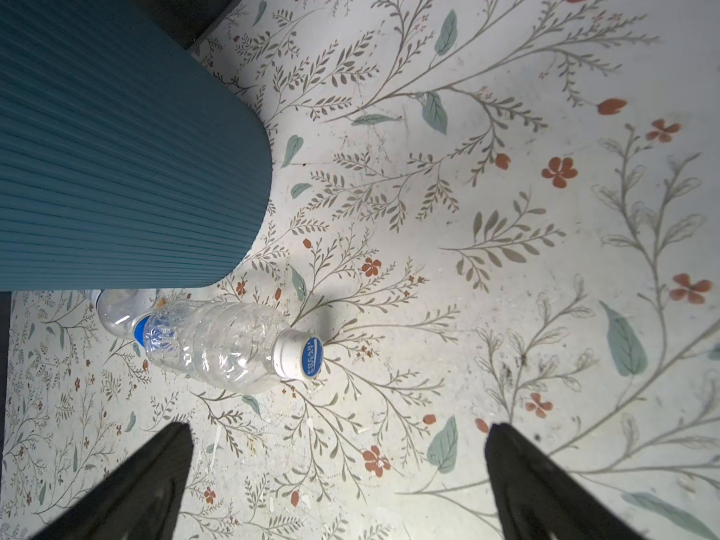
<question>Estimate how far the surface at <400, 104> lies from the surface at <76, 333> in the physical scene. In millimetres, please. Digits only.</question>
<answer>537</answer>
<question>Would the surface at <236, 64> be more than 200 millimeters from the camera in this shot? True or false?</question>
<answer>true</answer>
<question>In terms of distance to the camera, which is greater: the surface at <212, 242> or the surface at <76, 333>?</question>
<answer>surface at <76, 333></answer>
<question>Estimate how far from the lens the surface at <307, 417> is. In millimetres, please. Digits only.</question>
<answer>247</answer>
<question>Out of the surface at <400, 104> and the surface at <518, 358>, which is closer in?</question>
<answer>surface at <518, 358></answer>
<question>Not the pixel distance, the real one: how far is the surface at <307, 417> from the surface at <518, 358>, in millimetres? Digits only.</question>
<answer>158</answer>
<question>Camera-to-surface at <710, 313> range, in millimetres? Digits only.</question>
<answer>156</answer>
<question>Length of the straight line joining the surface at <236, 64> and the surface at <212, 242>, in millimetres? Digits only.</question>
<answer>208</answer>
